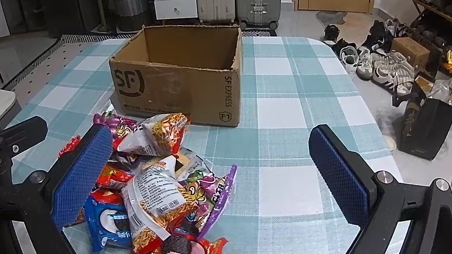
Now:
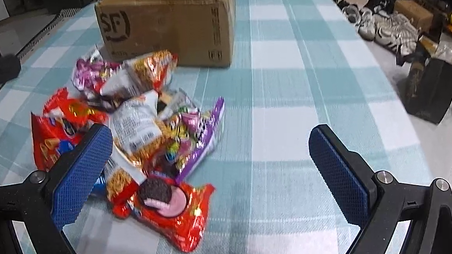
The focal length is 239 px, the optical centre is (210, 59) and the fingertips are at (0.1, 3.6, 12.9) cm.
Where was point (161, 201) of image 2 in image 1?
[183, 253]
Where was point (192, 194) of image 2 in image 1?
[209, 247]
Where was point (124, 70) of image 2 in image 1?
[141, 131]
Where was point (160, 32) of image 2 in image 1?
[173, 93]
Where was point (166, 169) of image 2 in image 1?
[186, 227]
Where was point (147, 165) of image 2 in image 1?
[171, 225]
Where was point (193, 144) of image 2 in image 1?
[211, 206]
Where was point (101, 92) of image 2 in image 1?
[118, 149]
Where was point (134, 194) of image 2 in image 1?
[158, 247]
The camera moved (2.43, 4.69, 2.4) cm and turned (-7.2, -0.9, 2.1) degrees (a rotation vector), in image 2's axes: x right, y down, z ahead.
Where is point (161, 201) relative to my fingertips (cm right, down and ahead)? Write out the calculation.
Same point in image 1: (183, 253)
Lens distortion: large, but it has little effect on this depth
Without the rotation = (183, 253) rotated by (7.2, 0.9, -2.1) degrees = (195, 208)
Shift in x = 195 - 161 = 34 px
Pixels from centre = 195 - 210 = -15 px
Depth = (focal length * move right - pixels from centre * move ahead) / shift = (239 * 2.43 - (-15) * 2.4) / 34 = (580.77 - (-36)) / 34 = 616.77 / 34 = 18.1 cm
Right of the camera: about -4.3 cm
Down from the camera: about 12.4 cm
From the fingertips = (right, down, depth) - fingertips = (-4.3, 12.4, 18.1) - (0.1, 3.6, 12.9) = (-4.4, 8.8, 5.2) cm
Would the fingertips close on that exact spot? no
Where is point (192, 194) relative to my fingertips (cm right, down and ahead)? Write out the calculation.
Same point in image 1: (209, 247)
Lens distortion: too large to triangulate
Estimated depth: about 18.0 cm
Right of the camera: about -1.6 cm
Down from the camera: about 11.5 cm
From the fingertips = (right, down, depth) - fingertips = (-1.6, 11.5, 18.0) - (0.1, 3.6, 12.9) = (-1.7, 7.9, 5.1) cm
Would the fingertips close on that exact spot? no
